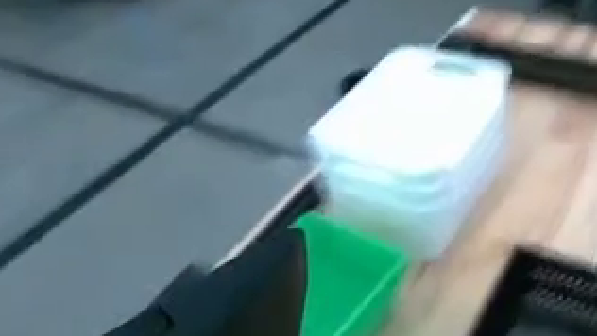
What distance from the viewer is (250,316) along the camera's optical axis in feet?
0.263

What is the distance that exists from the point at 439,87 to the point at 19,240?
1.768 m

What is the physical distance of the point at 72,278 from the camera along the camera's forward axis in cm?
187.7

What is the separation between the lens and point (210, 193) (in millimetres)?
2061

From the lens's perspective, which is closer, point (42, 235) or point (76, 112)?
point (42, 235)

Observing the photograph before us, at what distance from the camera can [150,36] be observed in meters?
3.034

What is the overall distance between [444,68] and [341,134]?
156 millimetres

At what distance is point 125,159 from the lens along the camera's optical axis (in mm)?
2288

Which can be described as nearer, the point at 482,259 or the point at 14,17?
the point at 482,259

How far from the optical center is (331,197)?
0.571 meters

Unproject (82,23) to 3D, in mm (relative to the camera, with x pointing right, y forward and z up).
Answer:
(-1072, 3264, 733)

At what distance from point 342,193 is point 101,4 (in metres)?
3.196

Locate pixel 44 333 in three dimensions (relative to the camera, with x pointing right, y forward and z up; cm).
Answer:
(-65.4, 173.6, -43.2)

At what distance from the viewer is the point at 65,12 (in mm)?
3426

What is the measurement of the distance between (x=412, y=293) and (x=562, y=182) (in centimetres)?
22.7

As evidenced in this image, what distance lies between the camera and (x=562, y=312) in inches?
20.31

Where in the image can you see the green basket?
[342, 297]
